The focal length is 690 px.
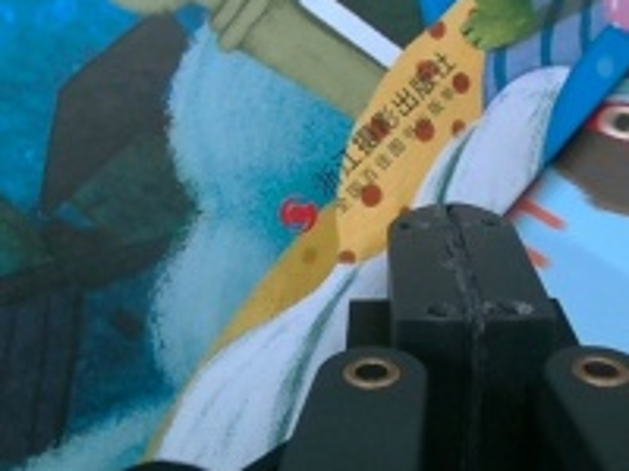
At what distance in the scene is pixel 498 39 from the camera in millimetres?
122

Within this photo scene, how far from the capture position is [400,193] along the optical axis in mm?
121

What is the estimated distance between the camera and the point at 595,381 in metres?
0.065

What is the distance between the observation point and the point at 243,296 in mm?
116

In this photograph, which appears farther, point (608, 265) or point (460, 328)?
point (608, 265)

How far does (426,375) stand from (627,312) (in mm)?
52

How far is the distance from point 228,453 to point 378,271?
34 mm

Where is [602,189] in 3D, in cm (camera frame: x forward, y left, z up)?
(11.4, -5.0, 0.8)

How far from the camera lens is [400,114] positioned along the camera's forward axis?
0.121 metres

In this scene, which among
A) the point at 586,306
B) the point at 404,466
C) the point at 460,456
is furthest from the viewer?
the point at 586,306

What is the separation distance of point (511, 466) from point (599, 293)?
4.3 centimetres

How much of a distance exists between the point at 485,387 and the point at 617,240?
2.01 inches

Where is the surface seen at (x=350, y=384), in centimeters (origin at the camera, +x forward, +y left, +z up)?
(6.6, -0.4, -1.4)

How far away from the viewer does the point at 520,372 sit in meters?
0.072

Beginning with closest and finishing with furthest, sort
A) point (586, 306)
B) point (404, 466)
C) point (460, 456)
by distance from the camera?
point (404, 466), point (460, 456), point (586, 306)

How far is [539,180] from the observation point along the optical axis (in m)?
0.119

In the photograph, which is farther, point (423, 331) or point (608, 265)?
point (608, 265)

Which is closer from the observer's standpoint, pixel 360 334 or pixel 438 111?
pixel 360 334

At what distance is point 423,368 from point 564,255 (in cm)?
5.3

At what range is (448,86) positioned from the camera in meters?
0.121

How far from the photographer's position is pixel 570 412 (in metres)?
0.060

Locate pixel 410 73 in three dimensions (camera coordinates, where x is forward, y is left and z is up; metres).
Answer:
(0.120, -0.017, 0.029)
